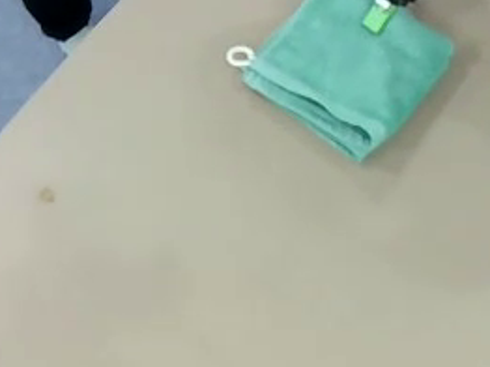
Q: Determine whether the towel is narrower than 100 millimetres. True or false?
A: False
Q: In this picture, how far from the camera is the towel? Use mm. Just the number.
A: 715
